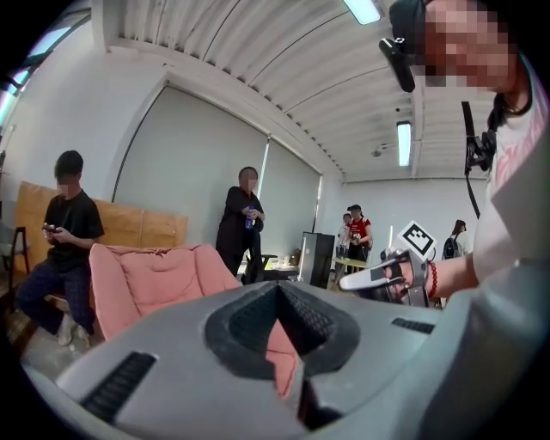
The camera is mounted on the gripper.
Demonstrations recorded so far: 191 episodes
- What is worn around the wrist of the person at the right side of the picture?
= A red beaded bracelet is around the wrist of that person.
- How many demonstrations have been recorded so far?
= 191 episodes
- Is the point at (359, 238) less than 1.2 meters out from the lens? Yes or no?
= no
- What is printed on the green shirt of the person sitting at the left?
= The shirt of the person sitting at the left is black, not green.
- does the camera sit more than 1 meter from the point at (286, 117)
Yes or no?
= yes
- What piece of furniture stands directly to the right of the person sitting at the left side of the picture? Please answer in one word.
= Chair
